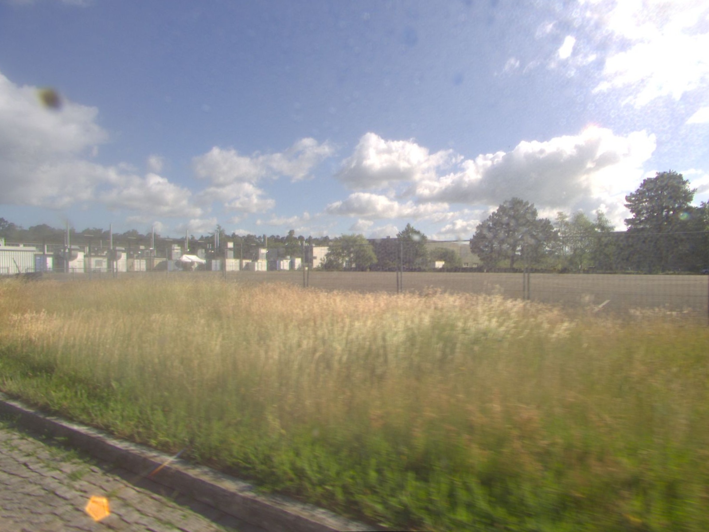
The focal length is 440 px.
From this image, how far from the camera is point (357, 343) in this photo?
5346 millimetres

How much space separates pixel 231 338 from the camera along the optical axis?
6.76m

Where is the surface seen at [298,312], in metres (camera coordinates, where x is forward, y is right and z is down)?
(8.88, -1.14, 0.91)

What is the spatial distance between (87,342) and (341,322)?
141 inches

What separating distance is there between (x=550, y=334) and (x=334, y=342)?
2.92m

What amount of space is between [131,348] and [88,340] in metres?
0.98

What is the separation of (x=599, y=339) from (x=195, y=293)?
388 inches

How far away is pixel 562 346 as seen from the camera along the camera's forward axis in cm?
546

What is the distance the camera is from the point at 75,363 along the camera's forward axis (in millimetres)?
5665

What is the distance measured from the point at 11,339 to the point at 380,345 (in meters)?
5.94

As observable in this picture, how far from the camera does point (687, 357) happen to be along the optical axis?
15.7 feet

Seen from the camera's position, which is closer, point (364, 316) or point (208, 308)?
point (364, 316)

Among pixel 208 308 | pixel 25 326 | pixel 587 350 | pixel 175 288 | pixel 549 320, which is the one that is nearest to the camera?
pixel 587 350

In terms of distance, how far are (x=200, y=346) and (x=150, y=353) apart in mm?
584

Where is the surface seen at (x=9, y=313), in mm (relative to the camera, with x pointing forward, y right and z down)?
(9130, -6878, 927)

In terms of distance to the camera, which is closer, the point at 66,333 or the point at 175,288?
the point at 66,333

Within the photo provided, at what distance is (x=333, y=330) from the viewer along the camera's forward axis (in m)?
6.68

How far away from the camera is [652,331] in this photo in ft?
17.9

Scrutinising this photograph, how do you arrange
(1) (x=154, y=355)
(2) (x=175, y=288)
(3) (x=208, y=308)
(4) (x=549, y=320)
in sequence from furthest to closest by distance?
(2) (x=175, y=288) > (3) (x=208, y=308) > (4) (x=549, y=320) > (1) (x=154, y=355)

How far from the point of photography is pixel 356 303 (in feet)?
24.7

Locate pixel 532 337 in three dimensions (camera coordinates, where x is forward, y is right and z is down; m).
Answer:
(6.38, 2.68, 1.04)

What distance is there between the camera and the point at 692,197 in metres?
75.2
